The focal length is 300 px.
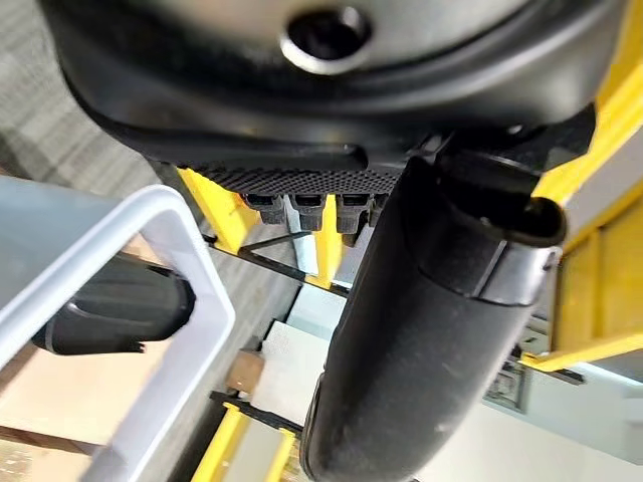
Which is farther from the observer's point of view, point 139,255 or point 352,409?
point 139,255

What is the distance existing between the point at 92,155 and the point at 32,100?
164 mm

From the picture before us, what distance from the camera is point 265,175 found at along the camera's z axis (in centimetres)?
8.5

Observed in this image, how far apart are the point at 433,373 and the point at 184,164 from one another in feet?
0.235

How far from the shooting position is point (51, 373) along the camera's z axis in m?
0.412

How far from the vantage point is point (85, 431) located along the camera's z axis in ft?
1.654

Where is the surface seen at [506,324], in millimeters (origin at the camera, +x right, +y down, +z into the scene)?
(35, 15, 63)

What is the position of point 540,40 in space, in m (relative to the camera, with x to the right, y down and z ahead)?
(0.028, -0.030, 0.042)

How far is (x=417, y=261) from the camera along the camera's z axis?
0.062 meters

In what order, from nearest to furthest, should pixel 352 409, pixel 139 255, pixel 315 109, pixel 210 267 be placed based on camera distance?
pixel 315 109 → pixel 352 409 → pixel 139 255 → pixel 210 267

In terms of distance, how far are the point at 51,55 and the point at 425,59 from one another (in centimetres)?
89.0

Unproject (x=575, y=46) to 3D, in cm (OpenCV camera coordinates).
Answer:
(3.3, -2.9, 4.2)

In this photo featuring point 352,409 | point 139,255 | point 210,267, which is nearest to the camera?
point 352,409

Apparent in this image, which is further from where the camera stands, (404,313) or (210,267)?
(210,267)

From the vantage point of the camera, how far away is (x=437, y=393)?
72 mm

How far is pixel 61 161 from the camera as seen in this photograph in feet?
2.228

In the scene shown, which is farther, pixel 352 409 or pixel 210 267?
pixel 210 267

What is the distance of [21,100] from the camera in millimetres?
571

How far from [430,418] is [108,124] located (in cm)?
9.4

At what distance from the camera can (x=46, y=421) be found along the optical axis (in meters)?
0.424

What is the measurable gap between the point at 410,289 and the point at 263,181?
52 mm

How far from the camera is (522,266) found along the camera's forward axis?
5.7 centimetres
